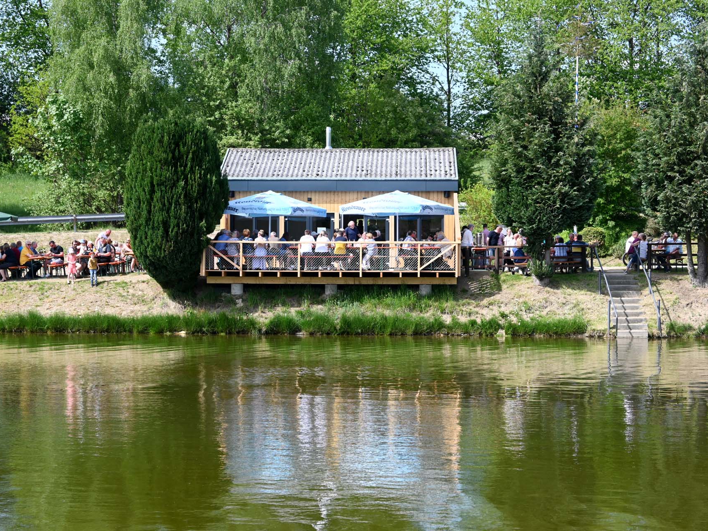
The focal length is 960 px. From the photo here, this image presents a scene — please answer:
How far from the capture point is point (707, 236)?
29.9m

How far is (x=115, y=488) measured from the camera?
12412 millimetres

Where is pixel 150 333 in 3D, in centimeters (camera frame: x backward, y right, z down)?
(-2842, -606, 202)

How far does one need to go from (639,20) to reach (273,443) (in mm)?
45171

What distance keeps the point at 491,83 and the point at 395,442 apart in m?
44.2

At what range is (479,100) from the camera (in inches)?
2258

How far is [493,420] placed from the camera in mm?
16488

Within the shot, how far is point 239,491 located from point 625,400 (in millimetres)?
8757

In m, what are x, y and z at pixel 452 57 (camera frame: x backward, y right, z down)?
(-57.09, 5.86, -12.38)

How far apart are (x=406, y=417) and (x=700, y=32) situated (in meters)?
18.9

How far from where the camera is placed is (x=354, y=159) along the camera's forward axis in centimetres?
3441

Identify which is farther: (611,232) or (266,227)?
(611,232)

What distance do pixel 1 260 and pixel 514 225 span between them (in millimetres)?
16889

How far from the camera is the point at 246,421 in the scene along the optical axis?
53.2 ft

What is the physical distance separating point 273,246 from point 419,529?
1914 centimetres

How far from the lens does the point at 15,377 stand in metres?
20.4

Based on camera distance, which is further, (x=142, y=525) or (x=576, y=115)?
(x=576, y=115)

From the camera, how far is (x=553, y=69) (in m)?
30.4

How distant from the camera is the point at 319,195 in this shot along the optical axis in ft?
108

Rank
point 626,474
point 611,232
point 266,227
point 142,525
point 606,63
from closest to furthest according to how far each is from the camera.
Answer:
1. point 142,525
2. point 626,474
3. point 266,227
4. point 611,232
5. point 606,63

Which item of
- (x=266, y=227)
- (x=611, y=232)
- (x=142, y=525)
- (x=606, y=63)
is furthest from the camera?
(x=606, y=63)

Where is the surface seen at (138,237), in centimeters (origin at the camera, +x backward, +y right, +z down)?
(-2898, -656, -86)
